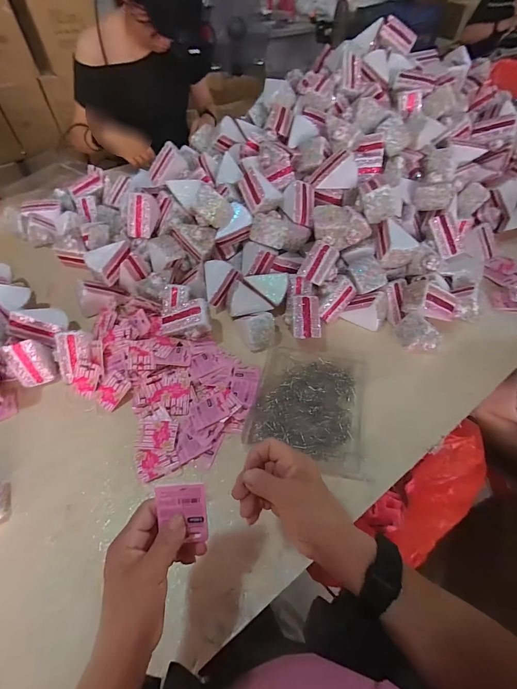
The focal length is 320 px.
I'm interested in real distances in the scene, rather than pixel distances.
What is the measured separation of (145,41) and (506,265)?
46.29 inches

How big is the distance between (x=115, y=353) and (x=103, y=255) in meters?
0.226

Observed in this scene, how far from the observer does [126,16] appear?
89.3cm

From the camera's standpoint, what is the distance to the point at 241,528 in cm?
43.7

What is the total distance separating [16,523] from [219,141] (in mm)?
884

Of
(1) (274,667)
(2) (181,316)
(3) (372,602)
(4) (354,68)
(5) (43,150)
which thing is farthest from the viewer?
(5) (43,150)

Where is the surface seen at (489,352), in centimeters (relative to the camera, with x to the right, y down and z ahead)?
(48.8, 1.7, 67.5)

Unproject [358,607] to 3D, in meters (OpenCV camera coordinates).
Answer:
(0.089, 0.233, 0.284)

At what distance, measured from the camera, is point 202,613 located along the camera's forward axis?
38.8 cm

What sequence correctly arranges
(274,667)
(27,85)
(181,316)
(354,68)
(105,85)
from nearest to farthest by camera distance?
(274,667)
(181,316)
(354,68)
(105,85)
(27,85)

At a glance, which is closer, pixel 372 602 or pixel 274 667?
pixel 372 602

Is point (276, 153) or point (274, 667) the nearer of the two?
point (274, 667)

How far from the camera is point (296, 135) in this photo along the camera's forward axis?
73.4 centimetres

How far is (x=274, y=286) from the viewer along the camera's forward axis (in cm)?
64.7

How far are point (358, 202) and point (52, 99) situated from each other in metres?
2.342

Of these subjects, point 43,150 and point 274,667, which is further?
point 43,150

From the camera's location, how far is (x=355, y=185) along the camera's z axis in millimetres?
670

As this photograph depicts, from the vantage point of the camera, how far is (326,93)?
773 mm

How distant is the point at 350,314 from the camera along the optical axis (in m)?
0.672

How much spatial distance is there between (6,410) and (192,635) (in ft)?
1.480

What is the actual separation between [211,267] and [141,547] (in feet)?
1.632

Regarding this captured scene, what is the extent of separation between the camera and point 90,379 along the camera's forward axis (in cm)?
55.5

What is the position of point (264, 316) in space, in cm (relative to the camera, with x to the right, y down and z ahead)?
(1.1, -5.2, 58.6)
